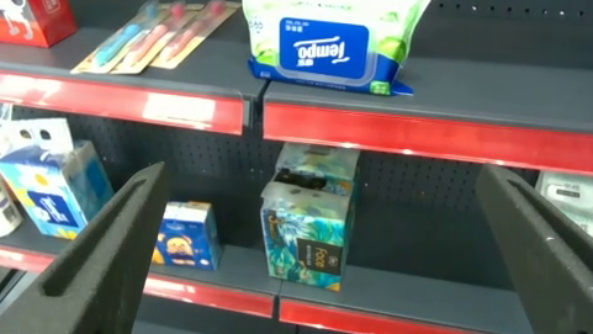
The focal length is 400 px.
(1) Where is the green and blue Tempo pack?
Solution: The Tempo pack is on the upper shelf, to the right of the packaged toothbrushes.
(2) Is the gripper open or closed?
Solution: Open
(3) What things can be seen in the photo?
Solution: Shelves, Tempo pack, toothbrushes, tissue packs, gripper fingers
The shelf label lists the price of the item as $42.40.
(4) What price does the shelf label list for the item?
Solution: $42.40
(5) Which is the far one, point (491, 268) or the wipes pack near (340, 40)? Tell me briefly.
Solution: Point (491, 268) is the farther one.
